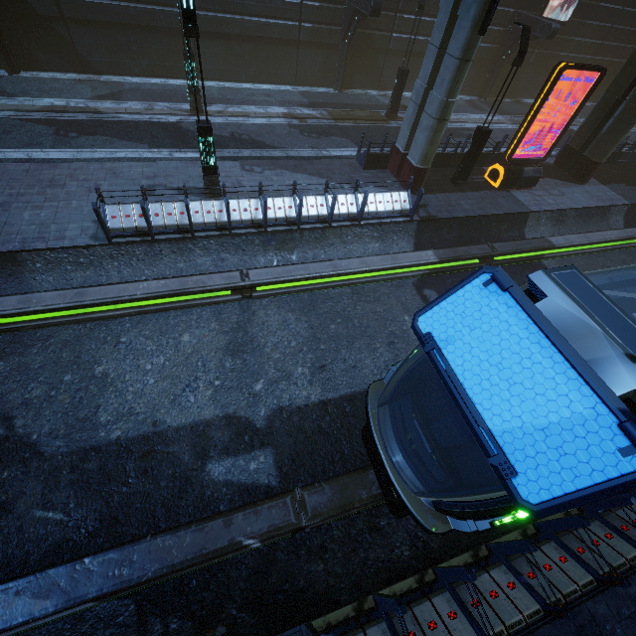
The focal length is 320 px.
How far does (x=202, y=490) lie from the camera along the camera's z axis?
276 inches

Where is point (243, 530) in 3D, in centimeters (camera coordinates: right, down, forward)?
(-141, 405, 607)

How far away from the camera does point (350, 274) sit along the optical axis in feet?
37.8

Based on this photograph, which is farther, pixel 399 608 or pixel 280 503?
pixel 280 503

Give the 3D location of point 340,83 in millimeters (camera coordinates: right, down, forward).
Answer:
(1458, -15259, 20734)

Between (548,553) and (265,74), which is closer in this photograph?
(548,553)

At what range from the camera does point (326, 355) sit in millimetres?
9609

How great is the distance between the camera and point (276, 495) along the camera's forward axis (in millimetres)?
6504

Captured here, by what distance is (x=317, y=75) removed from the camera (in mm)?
20766

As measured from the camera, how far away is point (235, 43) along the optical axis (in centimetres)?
1833

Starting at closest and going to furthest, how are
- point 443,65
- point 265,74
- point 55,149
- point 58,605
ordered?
1. point 58,605
2. point 443,65
3. point 55,149
4. point 265,74

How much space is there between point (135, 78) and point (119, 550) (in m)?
22.7

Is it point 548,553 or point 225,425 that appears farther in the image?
point 225,425

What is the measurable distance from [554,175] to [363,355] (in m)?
16.6

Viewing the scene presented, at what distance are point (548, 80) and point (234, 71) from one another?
1670cm

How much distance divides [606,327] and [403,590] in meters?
5.33

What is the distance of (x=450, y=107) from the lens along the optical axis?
453 inches

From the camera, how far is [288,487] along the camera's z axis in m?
7.27

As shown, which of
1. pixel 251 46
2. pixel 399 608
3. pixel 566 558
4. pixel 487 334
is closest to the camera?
pixel 487 334

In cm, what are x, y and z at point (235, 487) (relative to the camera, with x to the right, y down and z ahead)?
(-186, 380, 713)

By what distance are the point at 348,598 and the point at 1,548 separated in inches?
257

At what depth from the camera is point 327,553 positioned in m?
6.42

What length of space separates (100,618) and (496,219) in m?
17.5
